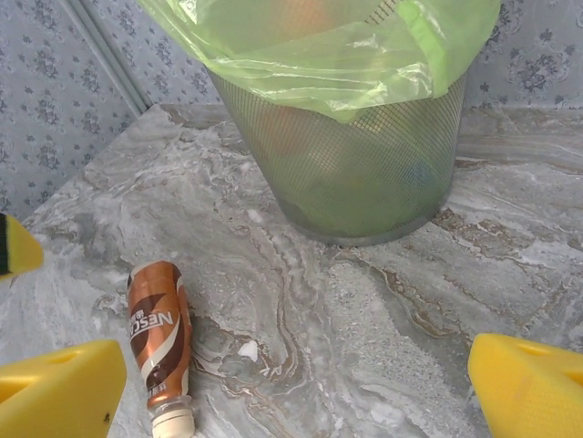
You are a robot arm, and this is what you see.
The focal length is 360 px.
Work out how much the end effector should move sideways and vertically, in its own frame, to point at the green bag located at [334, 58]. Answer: 23 mm to the right, 68 mm up.
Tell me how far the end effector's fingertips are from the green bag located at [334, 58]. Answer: 168 mm.
